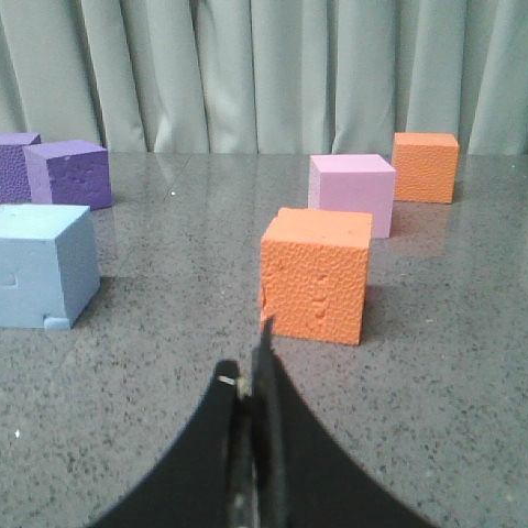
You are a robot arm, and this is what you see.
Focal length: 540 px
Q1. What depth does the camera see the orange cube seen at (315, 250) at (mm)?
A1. Roughly 295 millimeters

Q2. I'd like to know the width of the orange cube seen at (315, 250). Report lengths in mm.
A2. Roughly 58 millimeters

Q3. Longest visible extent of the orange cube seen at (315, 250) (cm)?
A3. Roughly 8.2 centimeters

